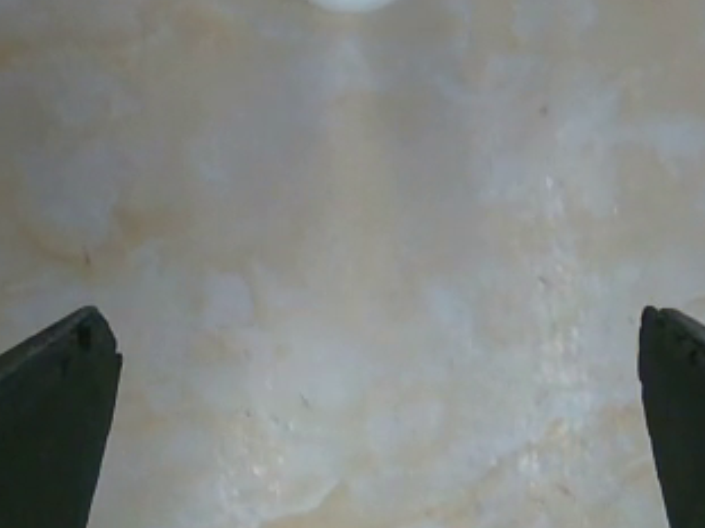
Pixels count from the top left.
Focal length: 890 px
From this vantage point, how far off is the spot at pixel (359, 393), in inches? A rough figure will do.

11 inches

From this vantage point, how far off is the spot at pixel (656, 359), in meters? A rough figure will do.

0.14 meters

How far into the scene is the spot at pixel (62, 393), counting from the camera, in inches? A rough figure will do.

5 inches

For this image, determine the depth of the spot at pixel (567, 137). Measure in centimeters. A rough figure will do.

26 centimeters

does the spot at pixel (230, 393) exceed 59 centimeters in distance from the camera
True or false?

false

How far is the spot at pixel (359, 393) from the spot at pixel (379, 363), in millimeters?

11 millimeters

